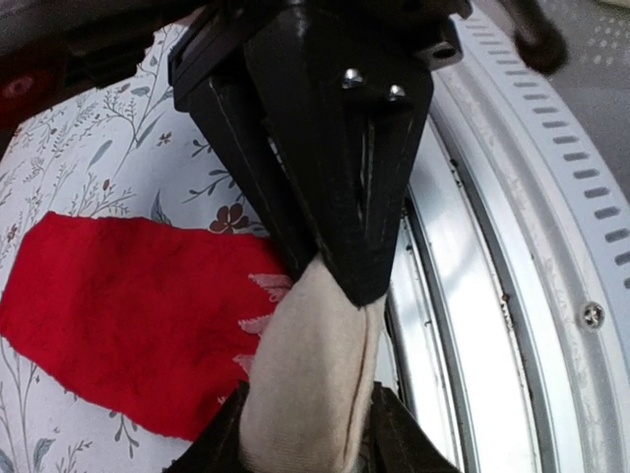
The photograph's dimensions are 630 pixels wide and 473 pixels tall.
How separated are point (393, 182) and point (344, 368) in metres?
0.05

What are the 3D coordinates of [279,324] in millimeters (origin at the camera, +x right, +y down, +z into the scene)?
(-9, 25, 87)

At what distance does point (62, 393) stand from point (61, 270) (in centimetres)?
6.1

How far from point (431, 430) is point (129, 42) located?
135 millimetres

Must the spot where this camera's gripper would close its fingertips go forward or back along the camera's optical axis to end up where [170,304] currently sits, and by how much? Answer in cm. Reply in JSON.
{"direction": "forward", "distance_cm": 2.1}

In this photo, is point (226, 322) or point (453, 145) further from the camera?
point (453, 145)

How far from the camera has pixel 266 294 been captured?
0.11 meters

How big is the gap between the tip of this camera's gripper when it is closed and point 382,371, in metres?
0.03

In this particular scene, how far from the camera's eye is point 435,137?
5.76 inches

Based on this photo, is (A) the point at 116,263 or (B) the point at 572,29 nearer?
(A) the point at 116,263

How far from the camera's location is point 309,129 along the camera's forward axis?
73mm

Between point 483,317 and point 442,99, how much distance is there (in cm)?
11.1

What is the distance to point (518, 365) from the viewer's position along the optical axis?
0.315 feet

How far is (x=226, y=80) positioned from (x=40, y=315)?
14.5 centimetres

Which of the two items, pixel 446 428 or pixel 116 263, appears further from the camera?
pixel 116 263

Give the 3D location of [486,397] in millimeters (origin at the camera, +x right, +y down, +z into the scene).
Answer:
(59, 56, 93)

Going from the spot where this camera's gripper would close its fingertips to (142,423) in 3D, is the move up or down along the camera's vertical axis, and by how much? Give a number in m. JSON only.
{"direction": "down", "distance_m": 0.017}

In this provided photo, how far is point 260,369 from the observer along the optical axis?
0.08 m

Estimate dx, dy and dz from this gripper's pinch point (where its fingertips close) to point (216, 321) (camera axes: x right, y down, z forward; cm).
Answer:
(-3.2, -2.2, 1.3)

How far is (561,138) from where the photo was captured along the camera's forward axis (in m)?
0.13

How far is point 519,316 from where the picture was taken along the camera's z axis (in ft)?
0.34

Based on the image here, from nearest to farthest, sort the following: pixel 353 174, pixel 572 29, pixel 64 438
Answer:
pixel 353 174 < pixel 64 438 < pixel 572 29

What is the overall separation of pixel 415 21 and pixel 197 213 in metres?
0.12

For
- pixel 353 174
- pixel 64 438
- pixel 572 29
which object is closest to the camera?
pixel 353 174

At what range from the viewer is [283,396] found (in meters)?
0.08

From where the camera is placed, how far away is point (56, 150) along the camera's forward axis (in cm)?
20.8

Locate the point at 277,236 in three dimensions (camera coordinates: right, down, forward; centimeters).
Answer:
(-1.0, 0.1, 10.0)
